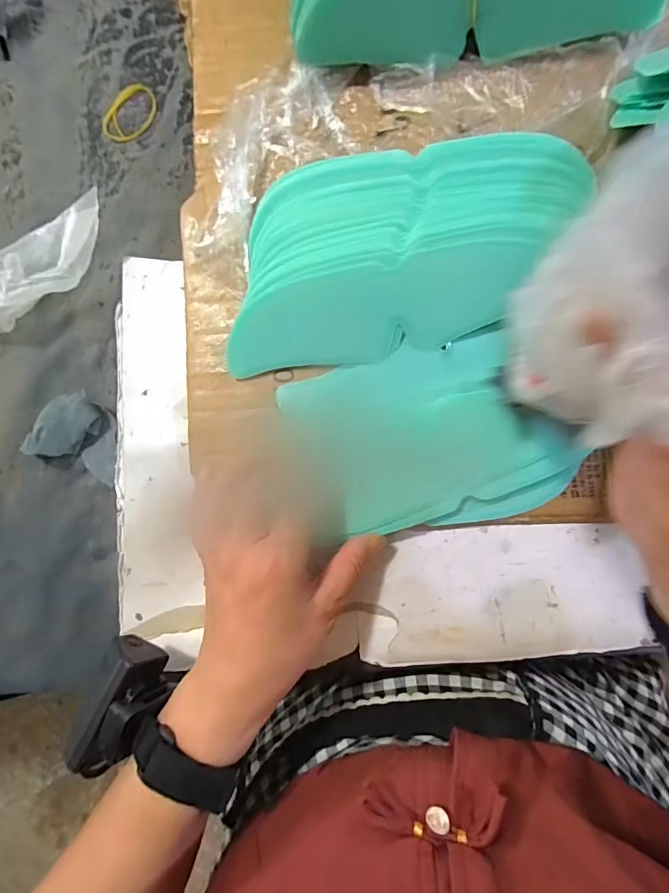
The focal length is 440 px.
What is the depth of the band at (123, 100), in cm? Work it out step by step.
Endpoints: (148, 87), (112, 142)
Real size: about 5.0 cm
Size in the image = sqrt((148 - 112)^2 + (142 - 87)^2) = 66 px
Depth = focal length * real size / size in the image = 440 * 5.0 / 66 = 33.3 cm
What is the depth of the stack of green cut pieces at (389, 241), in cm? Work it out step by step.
Endpoints: (246, 252), (590, 198)
Real size: about 22.7 cm
Size in the image = sqrt((590 - 246)^2 + (252 - 198)^2) = 348 px
Depth = focal length * real size / size in the image = 440 * 22.7 / 348 = 28.7 cm
